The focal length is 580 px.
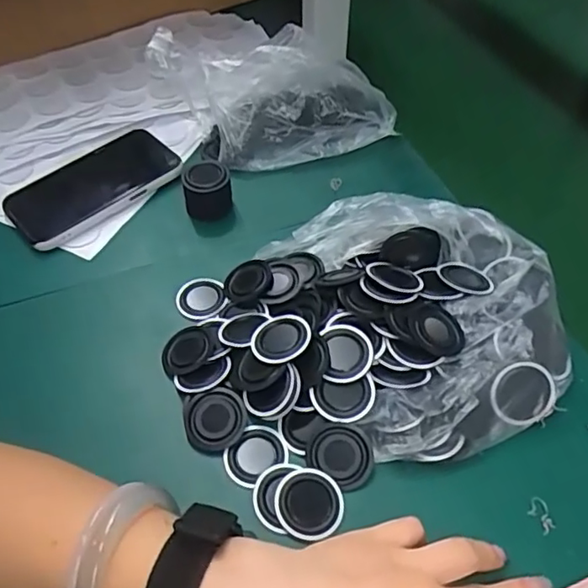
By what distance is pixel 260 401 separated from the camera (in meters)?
0.366

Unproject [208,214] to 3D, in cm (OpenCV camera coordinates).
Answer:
(-7.5, -7.0, 50.2)

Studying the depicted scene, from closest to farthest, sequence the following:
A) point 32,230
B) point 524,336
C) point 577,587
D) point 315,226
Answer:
point 577,587 < point 524,336 < point 315,226 < point 32,230

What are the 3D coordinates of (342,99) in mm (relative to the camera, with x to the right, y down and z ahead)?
(44, -175, 524)

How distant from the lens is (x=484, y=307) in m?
0.397

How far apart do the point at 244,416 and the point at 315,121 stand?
0.928 feet

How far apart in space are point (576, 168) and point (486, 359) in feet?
1.569

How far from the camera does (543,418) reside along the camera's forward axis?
371 mm

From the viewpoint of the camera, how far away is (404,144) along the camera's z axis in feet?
1.755

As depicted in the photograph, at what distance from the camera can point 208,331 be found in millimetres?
407

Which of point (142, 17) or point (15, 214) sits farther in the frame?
point (142, 17)

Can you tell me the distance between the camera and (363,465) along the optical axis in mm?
350

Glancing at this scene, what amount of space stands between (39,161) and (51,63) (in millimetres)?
174

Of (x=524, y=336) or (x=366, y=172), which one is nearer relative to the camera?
(x=524, y=336)

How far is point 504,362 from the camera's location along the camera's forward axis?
36.4 cm

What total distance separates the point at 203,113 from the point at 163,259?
0.188 m

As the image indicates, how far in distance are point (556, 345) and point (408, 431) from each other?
11.2cm

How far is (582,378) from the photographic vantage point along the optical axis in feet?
1.284

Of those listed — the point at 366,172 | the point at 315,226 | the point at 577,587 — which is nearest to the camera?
the point at 577,587

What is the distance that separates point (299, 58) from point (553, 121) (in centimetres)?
36.5

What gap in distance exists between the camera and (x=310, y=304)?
40.3cm

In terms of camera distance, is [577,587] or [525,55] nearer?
[577,587]

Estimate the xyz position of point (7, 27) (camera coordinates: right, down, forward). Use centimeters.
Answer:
(-30.7, -28.6, 59.8)
